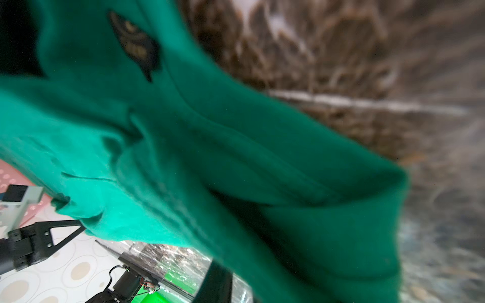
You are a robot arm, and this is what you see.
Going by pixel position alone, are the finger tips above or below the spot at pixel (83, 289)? above
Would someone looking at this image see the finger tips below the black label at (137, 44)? yes
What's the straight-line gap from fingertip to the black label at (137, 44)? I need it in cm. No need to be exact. 10 cm
